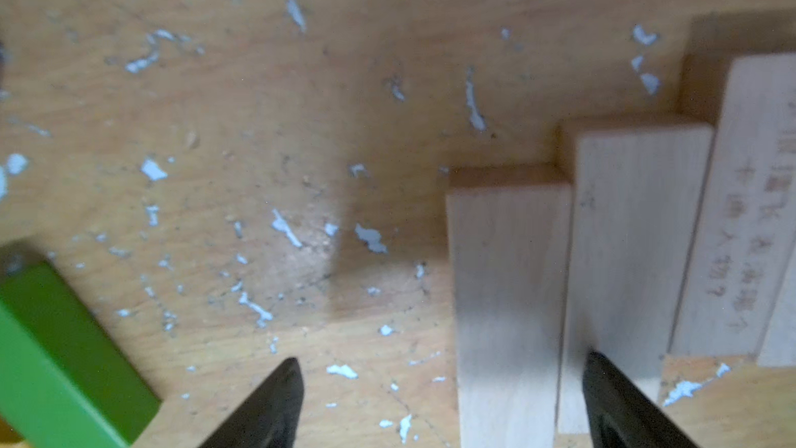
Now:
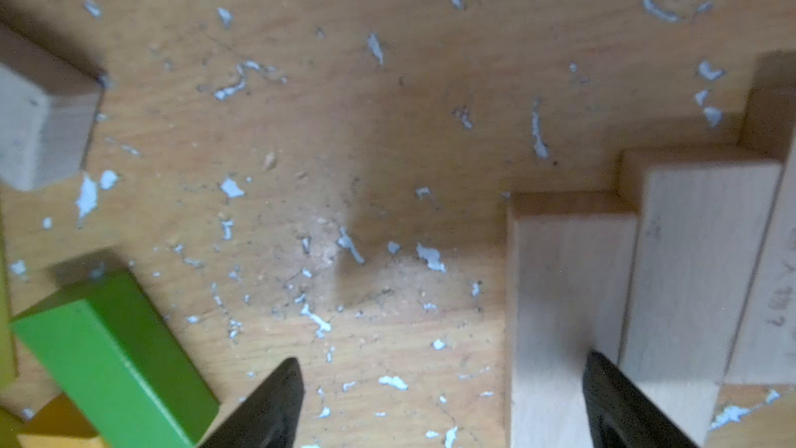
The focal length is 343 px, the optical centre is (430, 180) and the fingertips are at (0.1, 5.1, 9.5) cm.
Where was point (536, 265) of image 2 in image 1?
[472, 241]
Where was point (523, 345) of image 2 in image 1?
[465, 325]
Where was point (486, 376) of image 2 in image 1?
[437, 361]
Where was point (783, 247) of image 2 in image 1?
[719, 214]
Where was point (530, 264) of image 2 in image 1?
[466, 240]
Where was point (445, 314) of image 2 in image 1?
[390, 298]
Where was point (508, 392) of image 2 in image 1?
[457, 376]
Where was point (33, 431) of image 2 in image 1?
out of view
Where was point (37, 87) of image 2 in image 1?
out of view
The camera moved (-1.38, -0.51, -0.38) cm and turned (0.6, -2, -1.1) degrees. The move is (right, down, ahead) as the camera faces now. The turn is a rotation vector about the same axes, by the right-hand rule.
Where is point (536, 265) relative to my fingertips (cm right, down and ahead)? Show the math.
Match in image 1: (472, 241)
Lens distortion: small
With the camera's turn undone = (472, 241) rotated by (-0.6, 2, 1.1) degrees = (483, 246)
Shift in x = 483 - 536 = -53 px
Pixels from centre = 483 - 430 = 53 px
Depth = (focal length * move right - pixels from centre * move ahead) / shift = (343 * (-1.38) - 53 * (-0.38)) / (-53) = (-473.34 - (-20.14)) / (-53) = -453.2 / (-53) = 8.6 cm
Right of the camera = (x - centre x) * depth / focal length = (536 - 430) * 8.6 / 343 = 2.7 cm
Down from the camera = (y - centre y) * depth / focal length = (265 - 180) * 8.6 / 343 = 2.1 cm
Offset = (right, down, depth) - fingertips = (2.7, 2.1, 8.6) - (0.1, 5.1, 9.5) = (2.6, -3.0, -0.9) cm
Between the fingers? no
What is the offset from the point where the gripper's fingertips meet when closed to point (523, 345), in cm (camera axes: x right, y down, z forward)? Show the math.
Match in image 1: (465, 325)
Lens distortion: small
With the camera's turn undone = (465, 325) rotated by (-0.6, 2, 1.1) degrees = (474, 331)
Shift in x = 474 - 523 = -49 px
Pixels from centre = 474 - 430 = 44 px
Depth = (focal length * move right - pixels from centre * move ahead) / shift = (343 * (-1.38) - 44 * (-0.38)) / (-49) = (-473.34 - (-16.72)) / (-49) = -456.62 / (-49) = 9.3 cm
Right of the camera: about 2.5 cm
Down from the camera: about 4.2 cm
Offset = (right, down, depth) - fingertips = (2.5, 4.2, 9.3) - (0.1, 5.1, 9.5) = (2.4, -0.9, -0.2) cm
Between the fingers? maybe
